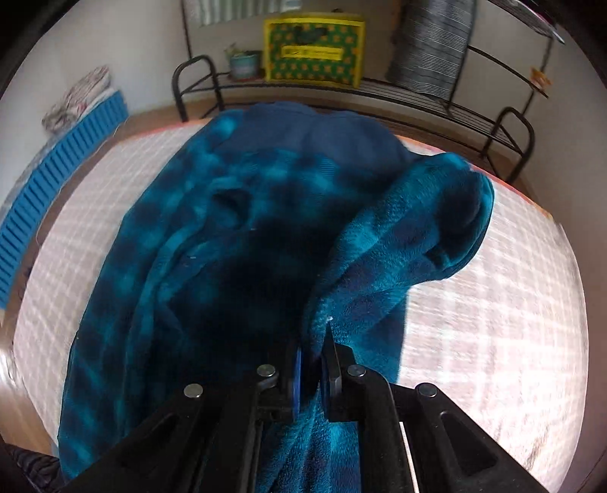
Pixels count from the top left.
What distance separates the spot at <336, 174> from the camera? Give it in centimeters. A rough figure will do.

25 centimeters

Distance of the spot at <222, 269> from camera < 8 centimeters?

No

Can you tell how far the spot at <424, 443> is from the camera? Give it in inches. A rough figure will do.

2 inches

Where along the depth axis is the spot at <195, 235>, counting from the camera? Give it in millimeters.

206 millimeters

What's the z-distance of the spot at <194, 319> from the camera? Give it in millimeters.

188 millimeters

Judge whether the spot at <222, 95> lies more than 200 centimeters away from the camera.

No

